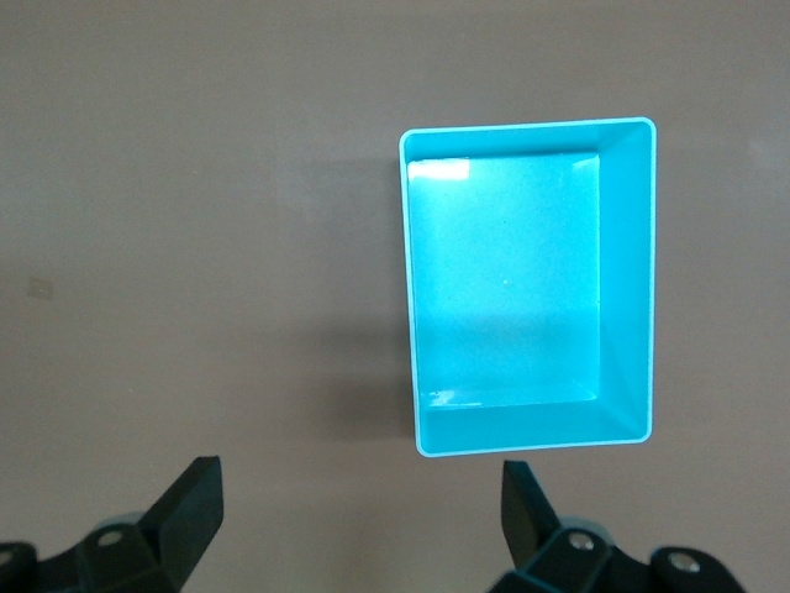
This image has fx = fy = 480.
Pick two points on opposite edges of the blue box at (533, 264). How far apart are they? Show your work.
Real span ≈ 33.1 cm
Opposite edges: (526, 124), (544, 446)
Apparent span = √((544 - 526)² + (446 - 124)²) = 323 px
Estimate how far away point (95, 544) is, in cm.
10.3
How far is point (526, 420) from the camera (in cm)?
55.1
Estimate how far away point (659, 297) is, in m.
0.568
